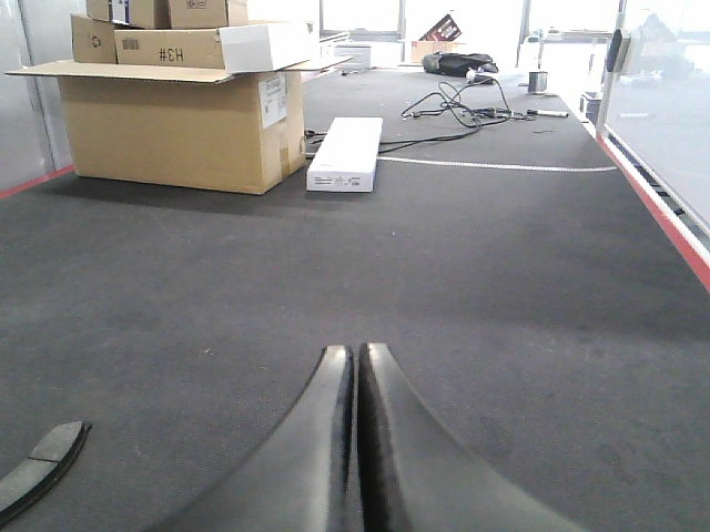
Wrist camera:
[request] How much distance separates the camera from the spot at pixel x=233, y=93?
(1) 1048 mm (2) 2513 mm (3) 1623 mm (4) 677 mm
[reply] 1
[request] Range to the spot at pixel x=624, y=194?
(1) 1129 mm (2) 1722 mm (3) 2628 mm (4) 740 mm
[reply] 1
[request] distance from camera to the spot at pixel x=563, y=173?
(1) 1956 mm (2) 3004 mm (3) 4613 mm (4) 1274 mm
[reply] 4
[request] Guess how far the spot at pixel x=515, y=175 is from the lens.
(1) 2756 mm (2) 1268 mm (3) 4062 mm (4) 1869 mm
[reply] 2
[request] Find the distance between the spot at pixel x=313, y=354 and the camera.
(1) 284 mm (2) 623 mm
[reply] 2
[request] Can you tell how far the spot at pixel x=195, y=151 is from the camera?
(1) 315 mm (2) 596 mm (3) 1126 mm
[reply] 3
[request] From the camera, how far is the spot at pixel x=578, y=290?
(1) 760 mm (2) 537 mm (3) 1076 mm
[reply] 1
